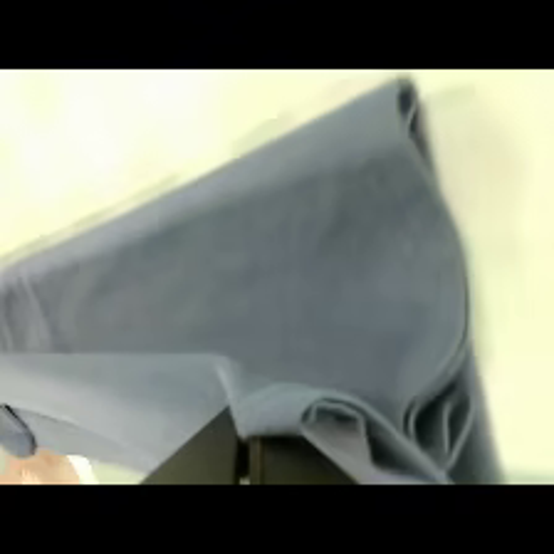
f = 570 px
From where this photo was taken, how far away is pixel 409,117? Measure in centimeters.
19.2
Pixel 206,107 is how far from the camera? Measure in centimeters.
26.1
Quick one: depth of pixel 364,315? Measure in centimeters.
23.8
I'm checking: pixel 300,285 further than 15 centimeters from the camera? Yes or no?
yes
